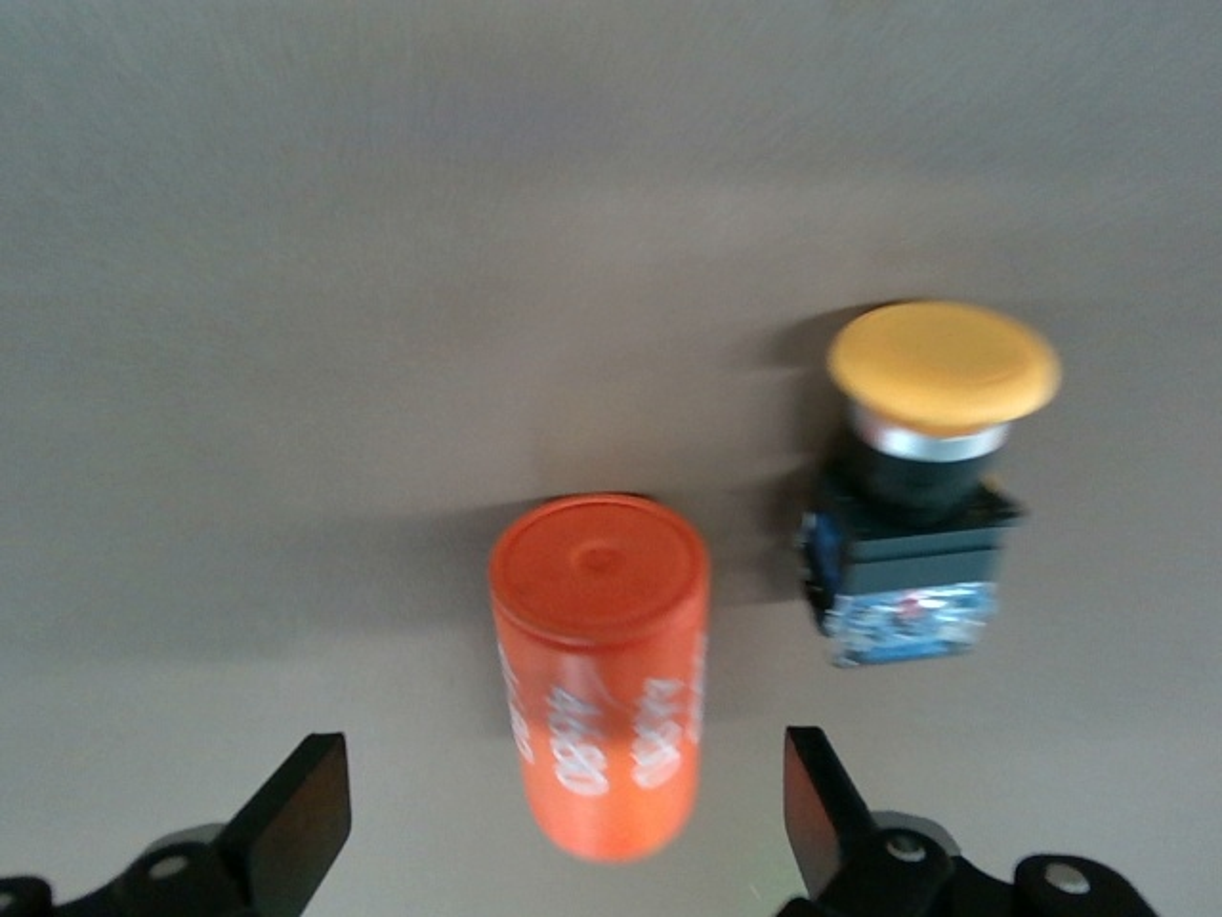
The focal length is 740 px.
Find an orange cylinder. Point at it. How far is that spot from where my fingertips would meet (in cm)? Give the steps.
Where the fingertips would meet: at (570, 746), depth ≈ 16.4 cm
Orange cylinder: at (600, 574), depth ≈ 15.4 cm
Ahead = object depth - fingertip depth = 15.4 - 16.4 = -1.0 cm
Right of the fingertips ≈ 0.7 cm
Down from the fingertips ≈ -4.0 cm
Straight-line distance = √(ahead² + right² + down²) = √((-1.0)² + 0.7² + (-4.0)²) = 4.2 cm
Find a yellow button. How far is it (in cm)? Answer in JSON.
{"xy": [940, 367], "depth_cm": 13.5}
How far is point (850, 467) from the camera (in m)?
0.158
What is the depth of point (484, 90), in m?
0.124
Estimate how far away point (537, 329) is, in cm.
14.9
